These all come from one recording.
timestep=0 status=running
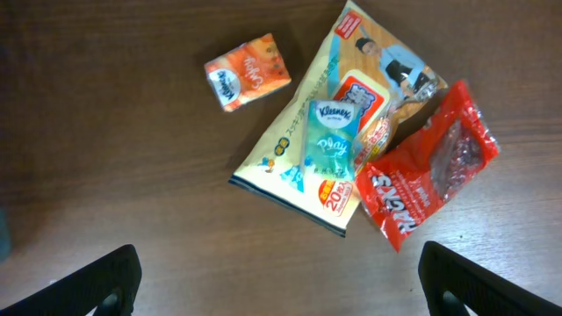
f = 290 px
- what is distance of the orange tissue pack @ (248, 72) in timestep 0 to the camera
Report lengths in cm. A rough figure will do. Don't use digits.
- twenty-eight centimetres
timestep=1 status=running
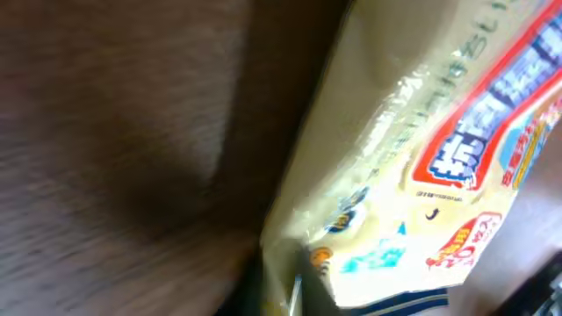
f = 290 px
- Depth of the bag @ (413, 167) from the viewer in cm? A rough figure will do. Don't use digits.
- nine centimetres
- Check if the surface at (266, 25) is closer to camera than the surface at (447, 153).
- yes
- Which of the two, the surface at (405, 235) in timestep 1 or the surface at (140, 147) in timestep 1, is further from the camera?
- the surface at (405, 235) in timestep 1
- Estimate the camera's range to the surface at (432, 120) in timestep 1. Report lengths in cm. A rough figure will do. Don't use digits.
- eight centimetres
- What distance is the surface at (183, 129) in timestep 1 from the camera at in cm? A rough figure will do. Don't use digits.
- seven centimetres
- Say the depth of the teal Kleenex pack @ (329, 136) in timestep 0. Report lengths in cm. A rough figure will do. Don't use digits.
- twenty-seven centimetres
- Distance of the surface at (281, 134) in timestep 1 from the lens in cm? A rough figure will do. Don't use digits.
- nine centimetres
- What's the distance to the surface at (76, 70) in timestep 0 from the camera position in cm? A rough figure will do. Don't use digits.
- thirty centimetres
